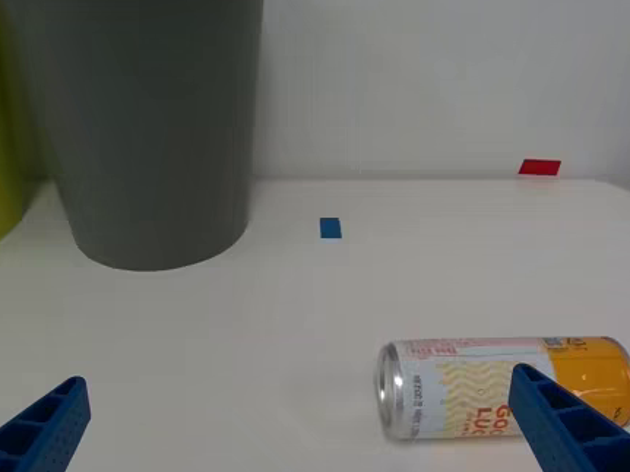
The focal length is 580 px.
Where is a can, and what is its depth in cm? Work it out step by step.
Location: (456, 392)
Edge pixels: (505, 340), (506, 436)
Span in pixels = √((506 − 505)² + (436 − 340)²) = 96 px
Actual span ≈ 5.2 cm
Depth = focal length × actual span ÷ span in pixels = 580 × 5.2 ÷ 96 = 31.4 cm
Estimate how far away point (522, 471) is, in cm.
30.7
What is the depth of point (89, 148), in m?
0.399
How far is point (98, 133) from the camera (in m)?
0.391
